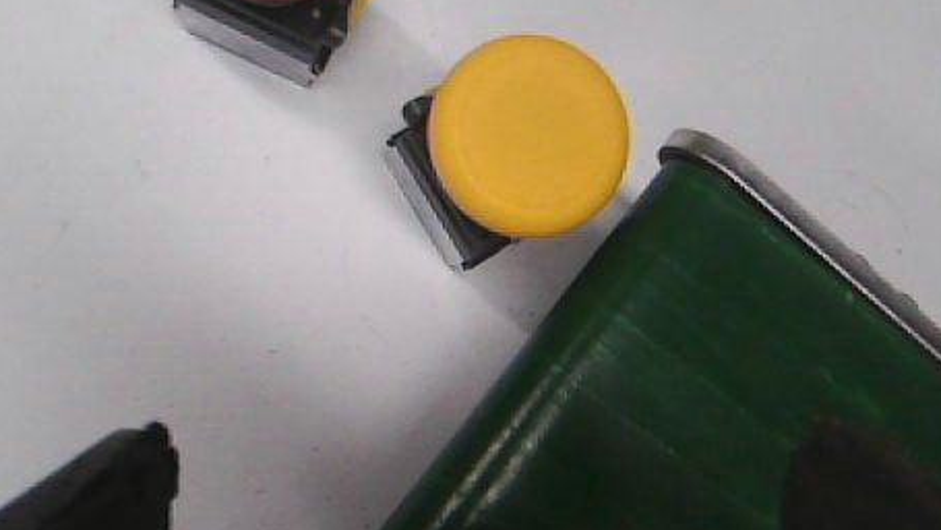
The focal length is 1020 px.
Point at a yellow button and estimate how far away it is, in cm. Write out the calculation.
Position in the image: (526, 123)
Edge pixels: (528, 36), (528, 237)
Size in pixels = 237 - 36 = 201 px
Actual size ≈ 3.8 cm
Distance = focal length · actual size / size in pixels = 1020 · 3.8 / 201 = 19.3 cm
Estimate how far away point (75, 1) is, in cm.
25.0
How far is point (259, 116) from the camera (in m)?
0.257
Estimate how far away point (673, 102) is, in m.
0.281
